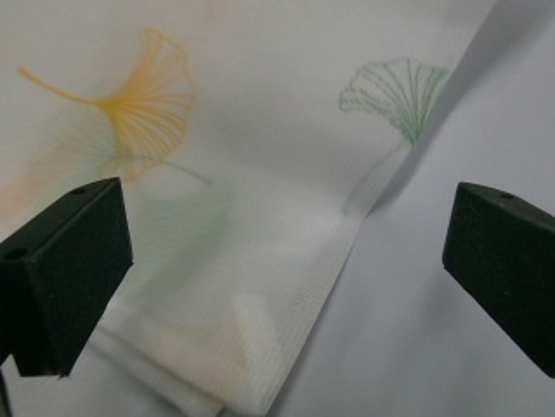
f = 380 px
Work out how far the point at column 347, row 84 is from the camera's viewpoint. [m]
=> The depth of the point at column 347, row 84 is 0.153 m.
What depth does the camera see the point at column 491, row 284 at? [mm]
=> The point at column 491, row 284 sits 83 mm from the camera.
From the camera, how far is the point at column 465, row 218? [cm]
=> The point at column 465, row 218 has a depth from the camera of 9.0 cm.
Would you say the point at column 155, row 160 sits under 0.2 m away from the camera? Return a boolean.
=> True
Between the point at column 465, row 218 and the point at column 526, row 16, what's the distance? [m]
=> The distance from the point at column 465, row 218 to the point at column 526, row 16 is 0.144 m.
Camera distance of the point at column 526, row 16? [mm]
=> The z-distance from the camera to the point at column 526, row 16 is 177 mm.
